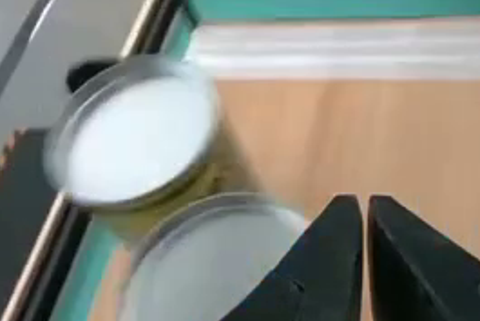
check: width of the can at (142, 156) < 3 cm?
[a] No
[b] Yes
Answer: a
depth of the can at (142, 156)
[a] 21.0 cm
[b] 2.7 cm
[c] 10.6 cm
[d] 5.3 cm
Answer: a
